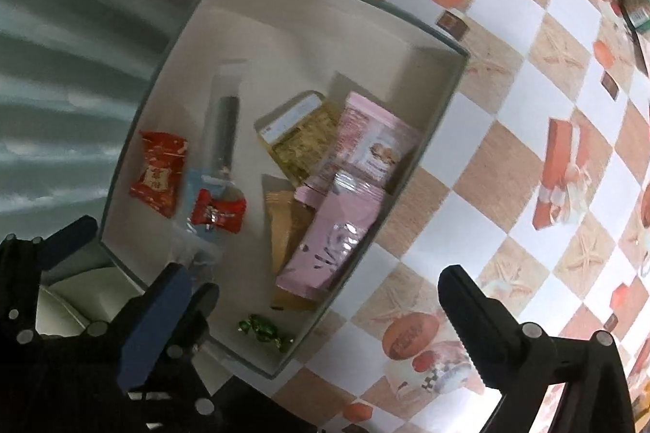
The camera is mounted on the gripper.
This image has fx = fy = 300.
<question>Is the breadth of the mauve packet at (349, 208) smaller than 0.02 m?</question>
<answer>No.</answer>
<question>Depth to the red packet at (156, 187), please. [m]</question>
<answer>0.235 m.</answer>
